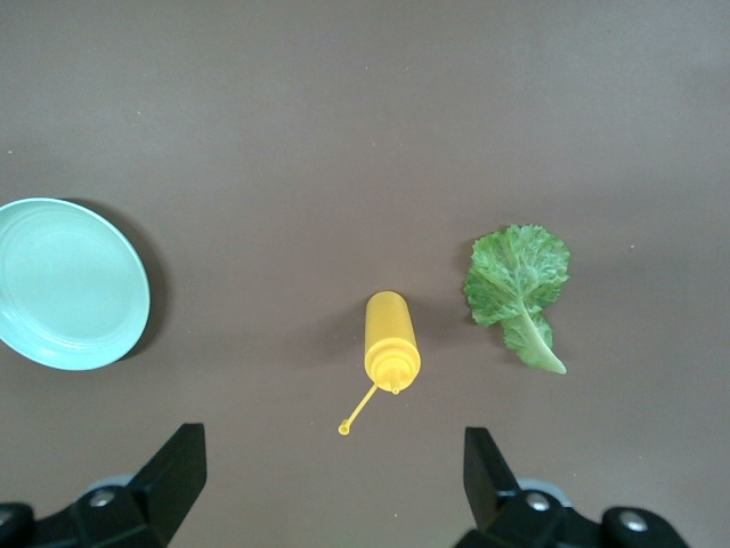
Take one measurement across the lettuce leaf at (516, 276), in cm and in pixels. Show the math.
Physical size ≈ 14.0 cm
Opposite edges: (514, 350), (518, 226)
Apparent size = √((518 − 514)² + (350 − 226)²) = 124 px
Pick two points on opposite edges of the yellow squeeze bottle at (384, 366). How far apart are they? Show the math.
Physical size ≈ 4.5 cm
Opposite edges: (364, 362), (416, 374)
Apparent size = √((416 − 364)² + (374 − 362)²) = 53 px
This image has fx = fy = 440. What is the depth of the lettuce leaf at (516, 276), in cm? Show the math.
Distance from the camera = focal length × physical size ÷ apparent size = 440 × 14.0 ÷ 124 = 49.7 cm
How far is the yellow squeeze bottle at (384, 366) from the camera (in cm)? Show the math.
Distance from the camera = focal length × physical size ÷ apparent size = 440 × 4.5 ÷ 53 = 37.4 cm
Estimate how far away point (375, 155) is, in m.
0.459
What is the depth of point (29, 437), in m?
0.567
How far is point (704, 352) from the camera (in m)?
0.519
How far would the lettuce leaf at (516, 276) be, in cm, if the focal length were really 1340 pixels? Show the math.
Distance from the camera = focal length × physical size ÷ apparent size = 1340 × 14.0 ÷ 124 = 151.3 cm
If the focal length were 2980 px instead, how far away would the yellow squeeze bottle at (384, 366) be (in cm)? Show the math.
Distance from the camera = focal length × physical size ÷ apparent size = 2980 × 4.5 ÷ 53 = 253.0 cm
